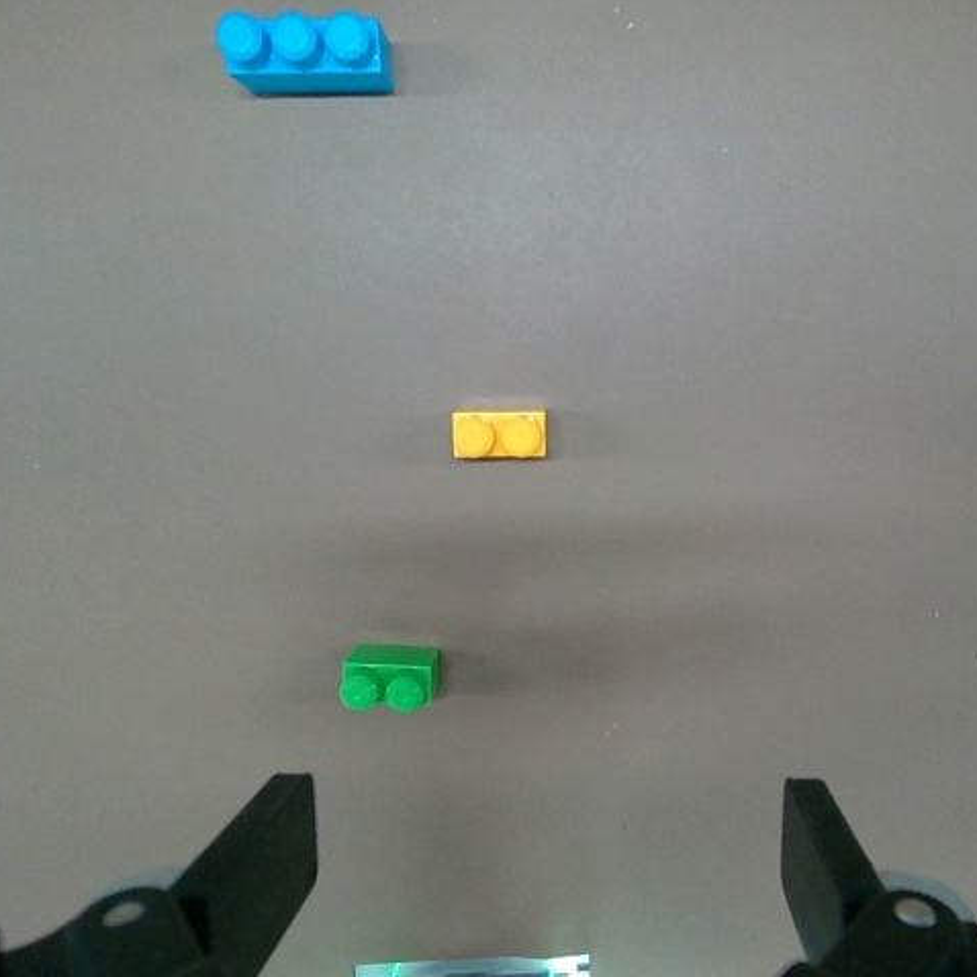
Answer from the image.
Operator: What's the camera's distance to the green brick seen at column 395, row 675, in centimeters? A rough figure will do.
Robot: 57 centimeters
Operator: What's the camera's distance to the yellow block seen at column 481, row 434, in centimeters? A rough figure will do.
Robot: 53 centimeters
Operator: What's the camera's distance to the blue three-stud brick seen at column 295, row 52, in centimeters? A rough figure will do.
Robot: 48 centimeters
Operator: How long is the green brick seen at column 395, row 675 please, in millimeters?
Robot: 67 millimeters
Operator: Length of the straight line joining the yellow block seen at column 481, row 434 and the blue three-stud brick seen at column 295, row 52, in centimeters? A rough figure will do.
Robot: 26 centimeters
